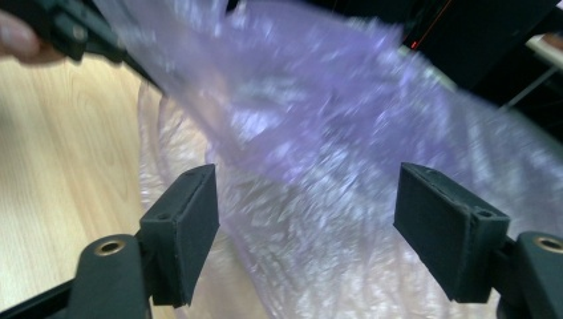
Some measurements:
Question: Depth check: is the spot at (x=73, y=136) in front of the spot at (x=80, y=79) from the camera's point of view? Write 1 for yes and 0 for no.
Answer: 1

Question: what is distance between the spot at (x=133, y=68) and the spot at (x=243, y=303)
Answer: 22 centimeters.

Question: The spot at (x=124, y=221) farther than the spot at (x=175, y=221) by?
Answer: 22 centimeters.

Question: Distance of the spot at (x=243, y=303) from the lens?
Answer: 28 centimeters.

Question: is the spot at (x=133, y=68) closer than 39 centimeters to the camera
Write 1 for yes and 0 for no.
Answer: 1

